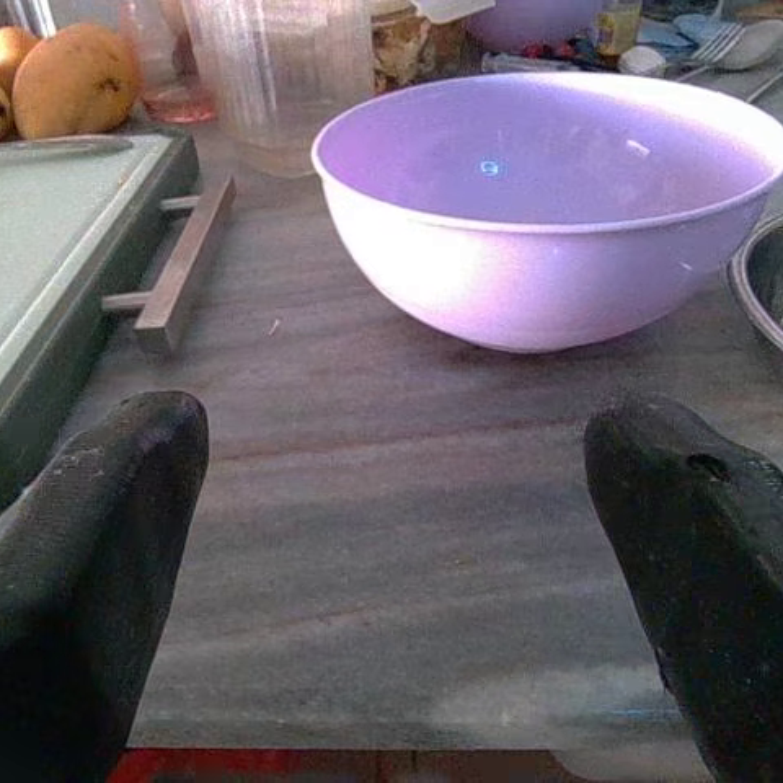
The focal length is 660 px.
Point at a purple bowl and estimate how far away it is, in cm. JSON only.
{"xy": [548, 203], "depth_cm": 24.9}
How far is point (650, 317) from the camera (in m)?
0.184
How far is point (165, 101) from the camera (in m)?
0.464
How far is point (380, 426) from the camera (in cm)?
19.4
